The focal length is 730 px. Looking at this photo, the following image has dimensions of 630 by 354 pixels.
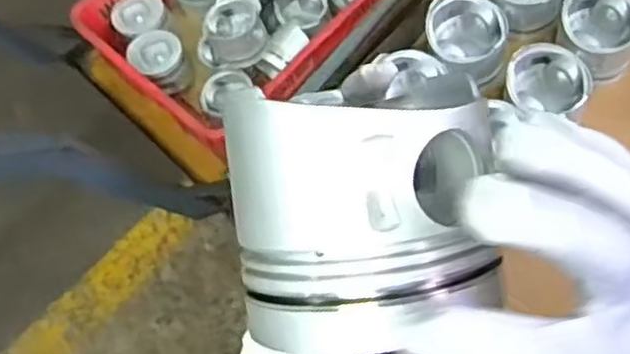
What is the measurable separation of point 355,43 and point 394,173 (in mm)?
706

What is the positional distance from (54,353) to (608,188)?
58.69 inches

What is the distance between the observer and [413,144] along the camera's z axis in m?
0.25

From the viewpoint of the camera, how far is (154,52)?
57.39 inches

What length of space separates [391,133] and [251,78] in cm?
121.6

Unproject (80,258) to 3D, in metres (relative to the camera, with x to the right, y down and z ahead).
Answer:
(-0.476, 0.166, 1.648)

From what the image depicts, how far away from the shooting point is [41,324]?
61.95 inches

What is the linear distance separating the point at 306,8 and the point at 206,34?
0.678 ft

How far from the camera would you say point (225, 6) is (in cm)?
140.2

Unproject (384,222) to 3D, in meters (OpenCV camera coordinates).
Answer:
(0.024, 0.015, 0.250)

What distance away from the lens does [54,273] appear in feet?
5.47

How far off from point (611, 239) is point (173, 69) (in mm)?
1323

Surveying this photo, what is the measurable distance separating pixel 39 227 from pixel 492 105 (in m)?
1.15

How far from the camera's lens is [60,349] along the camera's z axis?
1558 millimetres

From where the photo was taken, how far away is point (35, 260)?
1681 mm

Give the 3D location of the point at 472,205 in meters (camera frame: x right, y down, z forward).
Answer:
(0.047, 0.008, 0.215)

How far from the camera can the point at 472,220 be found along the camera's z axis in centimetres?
21.5

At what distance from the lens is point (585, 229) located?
0.735 ft
